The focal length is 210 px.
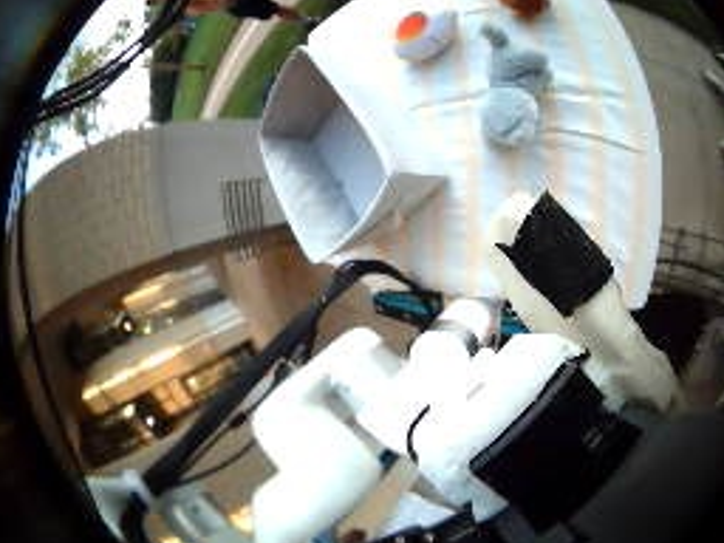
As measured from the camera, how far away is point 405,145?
0.831 feet

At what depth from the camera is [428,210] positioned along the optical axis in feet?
1.181

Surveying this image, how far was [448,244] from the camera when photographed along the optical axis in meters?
0.353

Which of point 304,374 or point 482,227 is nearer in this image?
point 304,374

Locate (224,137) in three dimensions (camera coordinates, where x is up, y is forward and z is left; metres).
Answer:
(0.873, 1.171, 0.960)

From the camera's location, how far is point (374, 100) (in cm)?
26.7

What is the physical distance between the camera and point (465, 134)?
26.9cm

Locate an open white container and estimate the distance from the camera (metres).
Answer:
(343, 159), 0.454 metres

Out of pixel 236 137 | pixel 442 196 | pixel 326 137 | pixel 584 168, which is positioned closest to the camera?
pixel 584 168

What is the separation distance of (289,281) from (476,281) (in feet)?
9.507

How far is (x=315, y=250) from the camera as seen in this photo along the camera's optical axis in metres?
0.394

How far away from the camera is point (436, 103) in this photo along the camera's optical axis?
28.0 centimetres

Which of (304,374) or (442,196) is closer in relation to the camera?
(304,374)

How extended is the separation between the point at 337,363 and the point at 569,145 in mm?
411

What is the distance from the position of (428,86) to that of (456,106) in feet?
0.226

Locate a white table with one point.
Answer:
[612,139]

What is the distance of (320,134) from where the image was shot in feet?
1.589

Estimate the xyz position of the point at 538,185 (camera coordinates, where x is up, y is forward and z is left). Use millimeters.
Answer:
(119, 220, -239)

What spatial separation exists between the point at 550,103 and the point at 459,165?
170 millimetres
